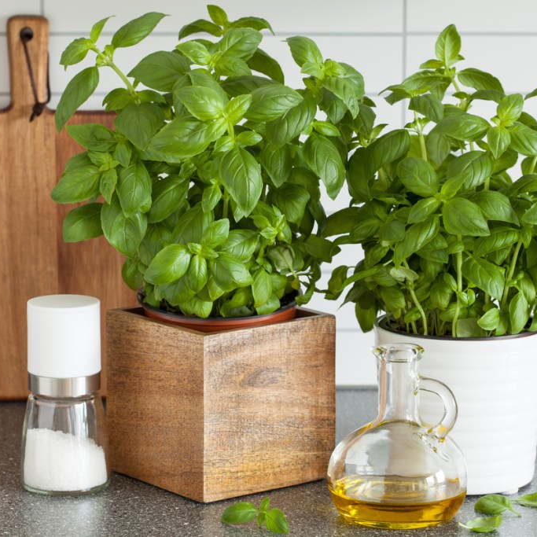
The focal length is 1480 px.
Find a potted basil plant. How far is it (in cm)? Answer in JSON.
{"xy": [212, 243], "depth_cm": 100.7}
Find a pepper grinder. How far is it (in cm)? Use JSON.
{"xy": [64, 398], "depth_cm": 108.0}
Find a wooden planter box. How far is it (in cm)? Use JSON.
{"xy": [220, 403], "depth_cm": 105.0}
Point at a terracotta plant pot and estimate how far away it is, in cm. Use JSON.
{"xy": [218, 321], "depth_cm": 105.8}
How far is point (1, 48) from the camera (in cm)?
131.9
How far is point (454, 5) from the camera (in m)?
1.321
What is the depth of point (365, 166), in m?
1.055
